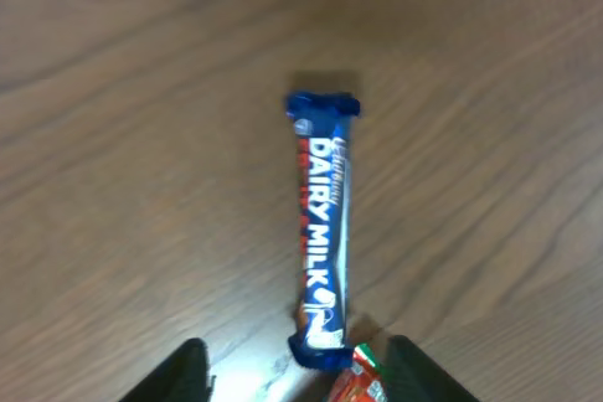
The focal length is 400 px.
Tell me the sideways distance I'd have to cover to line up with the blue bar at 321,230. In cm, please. right by 1.5 cm
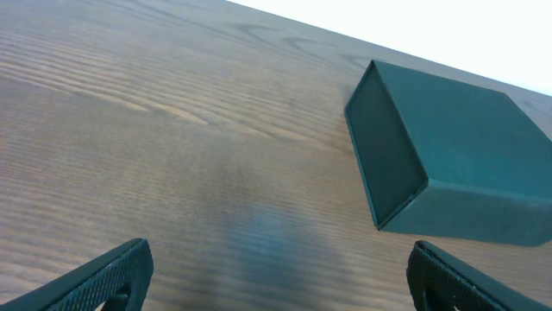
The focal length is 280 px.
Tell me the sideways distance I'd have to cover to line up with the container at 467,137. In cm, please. right by 18.6 cm
